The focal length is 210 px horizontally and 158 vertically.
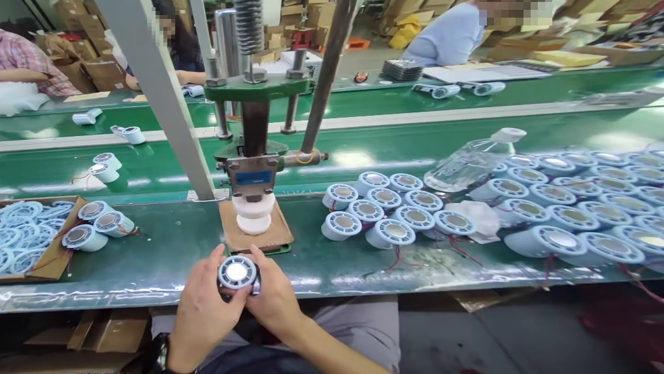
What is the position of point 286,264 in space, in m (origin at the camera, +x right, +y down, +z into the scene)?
(-0.077, 0.185, 0.383)

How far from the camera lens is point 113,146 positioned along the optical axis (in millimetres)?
482

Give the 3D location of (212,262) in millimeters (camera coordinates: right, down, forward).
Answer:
(-149, 138, 248)

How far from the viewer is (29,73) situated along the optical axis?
0.437 metres

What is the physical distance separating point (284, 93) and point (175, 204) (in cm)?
42.4

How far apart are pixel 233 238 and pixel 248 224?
46 mm

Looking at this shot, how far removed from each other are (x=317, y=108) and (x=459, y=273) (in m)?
0.454

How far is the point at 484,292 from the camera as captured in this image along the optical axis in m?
0.886

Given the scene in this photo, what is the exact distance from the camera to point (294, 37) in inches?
146.08

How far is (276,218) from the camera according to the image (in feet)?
1.314

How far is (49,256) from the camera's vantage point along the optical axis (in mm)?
193

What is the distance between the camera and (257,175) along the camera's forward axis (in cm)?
21.7

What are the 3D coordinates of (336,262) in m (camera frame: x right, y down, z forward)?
(0.004, 0.179, 0.421)

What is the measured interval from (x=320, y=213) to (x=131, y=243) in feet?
1.334

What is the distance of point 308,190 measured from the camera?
524 millimetres

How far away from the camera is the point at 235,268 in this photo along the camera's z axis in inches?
11.80
